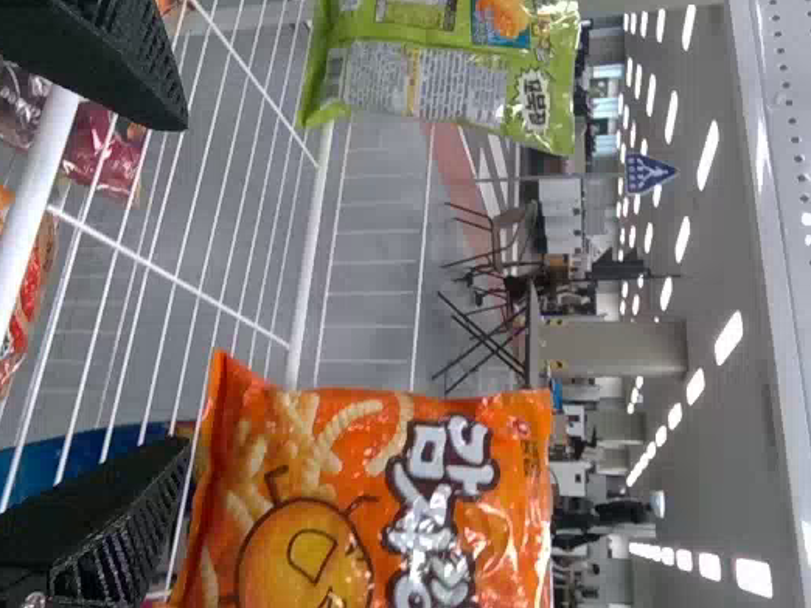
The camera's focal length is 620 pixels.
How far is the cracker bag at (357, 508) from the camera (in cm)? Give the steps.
Actual span ≈ 21.8 cm
Endpoints: (197, 489), (547, 532)
Apparent span = √((547 - 197)² + (532 - 489)²) = 353 px
Distance = focal length × actual span / apparent span = 620 × 21.8 / 353 = 38.3 cm
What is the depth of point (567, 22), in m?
0.522
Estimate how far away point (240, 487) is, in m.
0.342
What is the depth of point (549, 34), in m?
0.514
